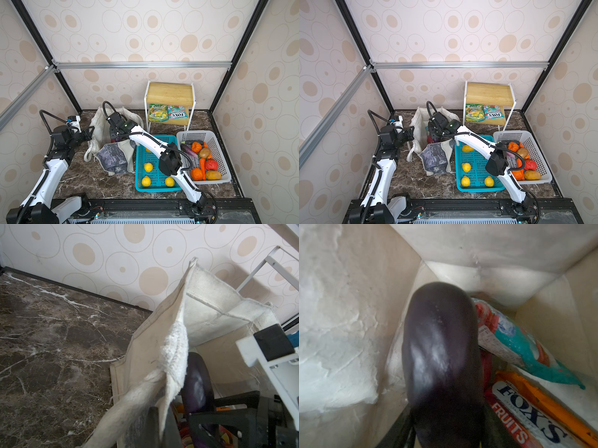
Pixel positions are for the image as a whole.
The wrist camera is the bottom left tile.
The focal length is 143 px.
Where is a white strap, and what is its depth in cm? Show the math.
Position in the image: (125, 404)
Edges: (111, 407), (130, 425)
Span in pixels = √((130 − 111)² + (425 − 407)²) = 26 px
Real span ≈ 1.5 cm
Depth = focal length × real span ÷ span in pixels = 143 × 1.5 ÷ 26 = 8.2 cm
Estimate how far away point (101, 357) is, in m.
0.360
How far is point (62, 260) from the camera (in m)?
0.416
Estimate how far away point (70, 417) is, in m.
0.267
